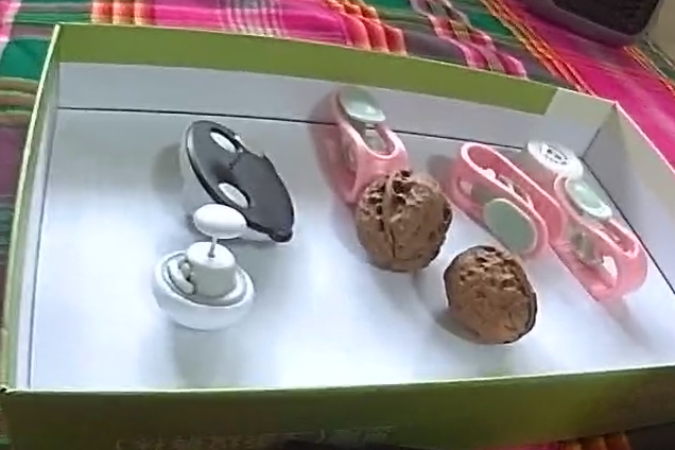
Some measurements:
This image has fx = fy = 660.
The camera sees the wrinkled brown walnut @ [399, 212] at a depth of 19 cm.
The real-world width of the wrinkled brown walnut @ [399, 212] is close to 3 cm.
